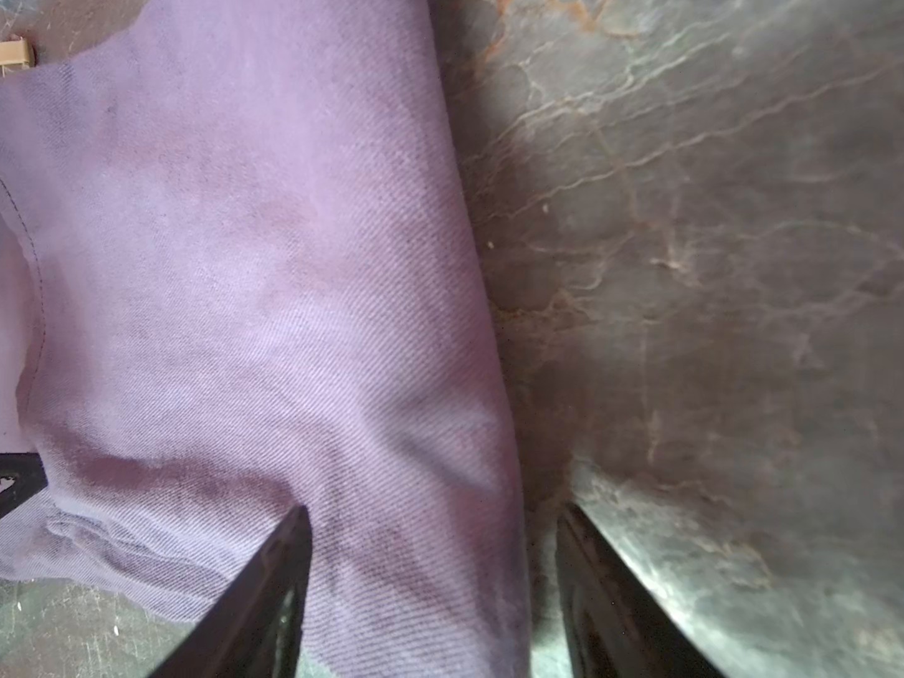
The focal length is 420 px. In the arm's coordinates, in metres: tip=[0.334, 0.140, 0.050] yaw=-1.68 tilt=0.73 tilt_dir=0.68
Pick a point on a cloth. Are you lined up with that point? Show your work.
Cloth: at (237, 349)
Where the gripper would land if lowered straight down: (449, 511)
Gap right in the image ≈ -0.077 m
Gap up in the image ≈ 0.035 m
Image right, in the arm's axes = (cos(yaw), sin(yaw)) = (cos(-1.68), sin(-1.68)) = (-0.109, -0.994)
Image up, in the arm's axes = (-sin(yaw), cos(yaw)) = (0.994, -0.109)
Move = gap right × image right + gap up × image up = -0.077 × (-0.109, -0.994) + 0.035 × (0.994, -0.109) = (0.043, 0.073) m
New position = tip + move = (0.334, 0.140) + (0.043, 0.073) = (0.377, 0.213) m
Distance to move = √(0.043² + 0.073²) = 0.085 m
Lined up (within 0.02 m)? 0.085 ≥ 0.02, so no
